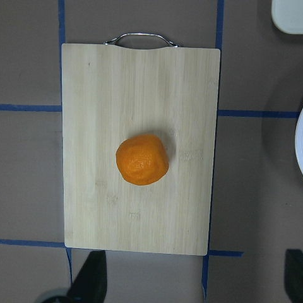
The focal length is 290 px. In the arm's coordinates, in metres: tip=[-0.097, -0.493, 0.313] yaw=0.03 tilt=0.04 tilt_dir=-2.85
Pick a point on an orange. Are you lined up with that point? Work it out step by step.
Orange: pixel (143, 159)
Going straight down, the gripper lands at: (186, 164)
Offset right in the picture ≈ -0.060 m
Offset up in the picture ≈ 0.020 m
Picture right, in the arm's axes = (cos(yaw), sin(yaw)) = (cos(0.03), sin(0.03)) = (1.000, 0.030)
Picture up, in the arm's axes = (-sin(yaw), cos(yaw)) = (-0.030, 1.000)
Move = offset right · picture right + offset up · picture up = -0.060 · (1.000, 0.030) + 0.020 · (-0.030, 1.000) = (-0.061, 0.018) m
Goal = tip + move = (-0.097, -0.493) + (-0.061, 0.018) = (-0.158, -0.475) m
Length of the move = √((-0.061)² + 0.018²) = 0.064 m
Lined up (within 0.02 m)? 0.064 ≥ 0.02, so no
